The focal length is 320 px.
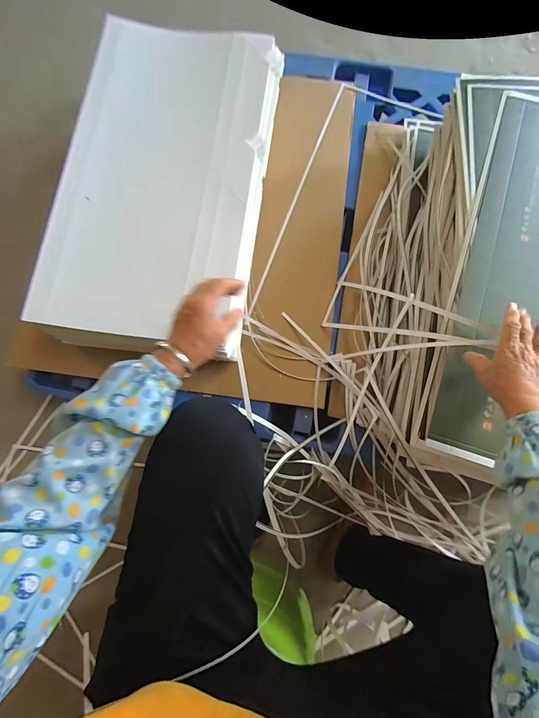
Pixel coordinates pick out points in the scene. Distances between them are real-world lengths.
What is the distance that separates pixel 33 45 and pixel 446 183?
1.43 m

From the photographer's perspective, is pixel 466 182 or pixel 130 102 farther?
pixel 130 102

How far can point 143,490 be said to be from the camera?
0.38 meters

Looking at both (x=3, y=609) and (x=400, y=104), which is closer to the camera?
(x=3, y=609)

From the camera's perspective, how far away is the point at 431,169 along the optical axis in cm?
68.5

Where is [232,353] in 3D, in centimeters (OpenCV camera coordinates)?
(-6.9, -1.1, 60.3)

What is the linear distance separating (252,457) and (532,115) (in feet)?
2.65

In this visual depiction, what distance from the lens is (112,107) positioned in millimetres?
625

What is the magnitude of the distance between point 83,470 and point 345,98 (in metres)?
0.99

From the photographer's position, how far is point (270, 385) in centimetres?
67.0

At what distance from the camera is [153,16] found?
51.52 inches

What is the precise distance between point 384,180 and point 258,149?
31.1 centimetres

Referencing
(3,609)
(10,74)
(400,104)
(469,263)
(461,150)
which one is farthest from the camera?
(10,74)

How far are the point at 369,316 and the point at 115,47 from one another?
76.1 cm

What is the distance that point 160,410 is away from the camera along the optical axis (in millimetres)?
358

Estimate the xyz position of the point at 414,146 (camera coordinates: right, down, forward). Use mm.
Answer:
(336, -493, 745)

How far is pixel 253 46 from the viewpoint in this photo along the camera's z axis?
2.141 ft

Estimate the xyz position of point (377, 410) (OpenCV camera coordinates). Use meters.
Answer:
(0.195, 0.094, 0.583)

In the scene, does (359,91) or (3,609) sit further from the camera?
(359,91)

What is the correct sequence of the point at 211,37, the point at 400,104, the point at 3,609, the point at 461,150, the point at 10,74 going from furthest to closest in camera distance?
the point at 10,74
the point at 400,104
the point at 211,37
the point at 461,150
the point at 3,609

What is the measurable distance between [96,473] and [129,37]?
2.804ft

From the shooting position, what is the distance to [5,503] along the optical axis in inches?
11.35

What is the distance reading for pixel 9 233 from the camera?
4.062 feet
